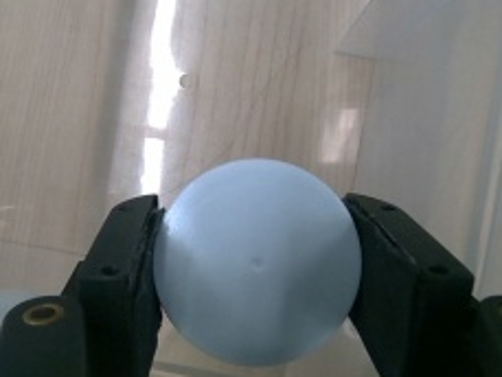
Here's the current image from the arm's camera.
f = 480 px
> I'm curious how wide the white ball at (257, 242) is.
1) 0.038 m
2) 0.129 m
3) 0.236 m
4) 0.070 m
1
